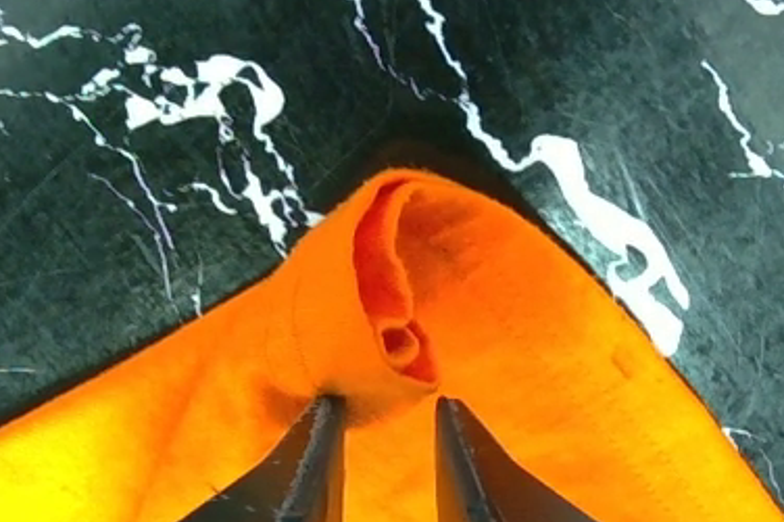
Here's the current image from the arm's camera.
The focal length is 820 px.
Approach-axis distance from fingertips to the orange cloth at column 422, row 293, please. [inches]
About 1.1 inches
